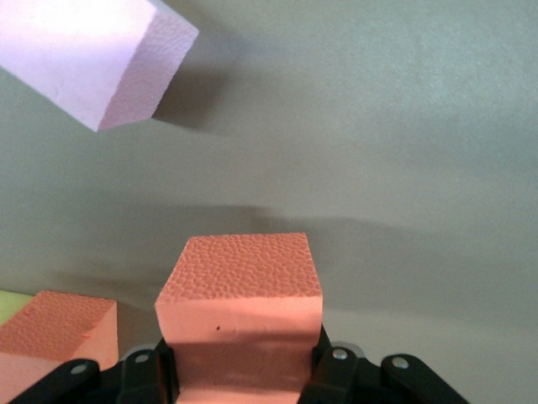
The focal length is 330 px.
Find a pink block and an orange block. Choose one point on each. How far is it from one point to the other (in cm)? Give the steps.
Pink block: pixel (103, 58), depth ≈ 13.3 cm
Orange block: pixel (239, 302), depth ≈ 11.3 cm
Gap across the image ≈ 11.1 cm
Depth gap = 13.3 − 11.3 = 2.0 cm
Straight-line distance = √(gap across the image² + depth gap²) = √(11.1² + 2.0²) = 11.3 cm
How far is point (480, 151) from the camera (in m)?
0.192
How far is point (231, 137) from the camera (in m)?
0.199
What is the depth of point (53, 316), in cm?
22.5
